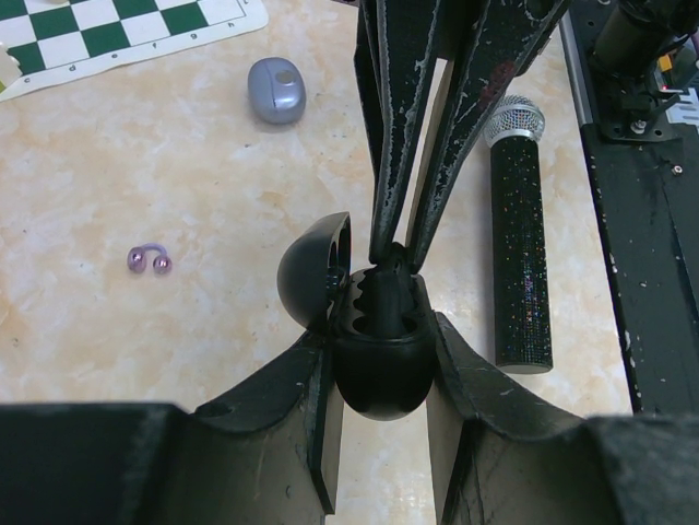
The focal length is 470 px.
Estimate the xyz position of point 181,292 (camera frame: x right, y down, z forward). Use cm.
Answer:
(-12.3, 2.2, 35.7)

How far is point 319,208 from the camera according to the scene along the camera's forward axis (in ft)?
1.275

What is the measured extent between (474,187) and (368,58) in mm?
264

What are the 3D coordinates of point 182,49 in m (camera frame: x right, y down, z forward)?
(-0.156, -0.200, 0.454)

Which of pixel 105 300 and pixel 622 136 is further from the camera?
pixel 622 136

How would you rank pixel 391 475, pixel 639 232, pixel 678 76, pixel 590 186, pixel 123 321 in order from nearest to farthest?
1. pixel 391 475
2. pixel 123 321
3. pixel 639 232
4. pixel 590 186
5. pixel 678 76

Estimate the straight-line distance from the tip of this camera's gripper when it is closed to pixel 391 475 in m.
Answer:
0.201

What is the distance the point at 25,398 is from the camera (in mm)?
324

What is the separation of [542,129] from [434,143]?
1.000ft

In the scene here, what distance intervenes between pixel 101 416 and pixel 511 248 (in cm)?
33.7

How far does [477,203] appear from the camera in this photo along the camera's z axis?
0.395 m

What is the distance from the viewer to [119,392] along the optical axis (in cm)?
32.7

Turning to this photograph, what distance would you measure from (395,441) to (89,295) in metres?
0.243

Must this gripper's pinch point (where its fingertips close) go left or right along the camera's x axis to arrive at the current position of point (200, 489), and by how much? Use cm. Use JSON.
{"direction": "left", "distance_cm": 2.4}

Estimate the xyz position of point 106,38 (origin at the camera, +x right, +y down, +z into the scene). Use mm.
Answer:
(-227, -209, 456)

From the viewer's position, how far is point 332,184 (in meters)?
0.398

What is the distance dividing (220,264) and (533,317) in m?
0.233

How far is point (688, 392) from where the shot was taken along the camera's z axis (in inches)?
13.05

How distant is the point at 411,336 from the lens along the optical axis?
103 millimetres

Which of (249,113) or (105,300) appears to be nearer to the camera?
(105,300)

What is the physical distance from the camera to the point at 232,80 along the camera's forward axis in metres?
0.441

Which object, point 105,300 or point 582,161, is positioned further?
point 582,161

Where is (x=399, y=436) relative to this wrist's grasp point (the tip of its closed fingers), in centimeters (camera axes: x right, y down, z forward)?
(2.3, 9.9, 17.0)

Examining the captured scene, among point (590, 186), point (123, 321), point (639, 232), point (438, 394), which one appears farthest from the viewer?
point (590, 186)

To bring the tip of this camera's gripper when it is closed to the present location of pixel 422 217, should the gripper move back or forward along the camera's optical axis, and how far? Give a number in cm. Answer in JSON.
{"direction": "back", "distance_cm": 1.8}

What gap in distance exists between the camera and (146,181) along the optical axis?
15.55 inches

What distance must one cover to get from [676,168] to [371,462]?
370 millimetres
